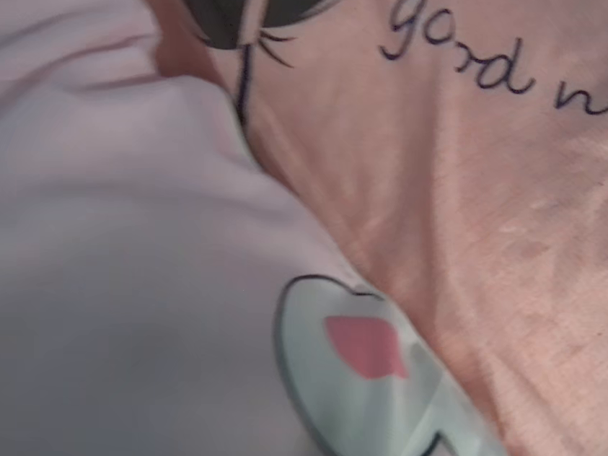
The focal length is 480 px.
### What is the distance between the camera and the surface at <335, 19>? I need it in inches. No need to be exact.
7 in

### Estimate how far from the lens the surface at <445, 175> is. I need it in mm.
167 mm

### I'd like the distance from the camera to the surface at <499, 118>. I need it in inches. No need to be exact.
7 in

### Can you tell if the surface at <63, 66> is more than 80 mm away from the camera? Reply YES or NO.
YES

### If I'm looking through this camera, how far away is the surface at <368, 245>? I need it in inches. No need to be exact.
7 in

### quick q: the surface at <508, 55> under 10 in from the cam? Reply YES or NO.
YES

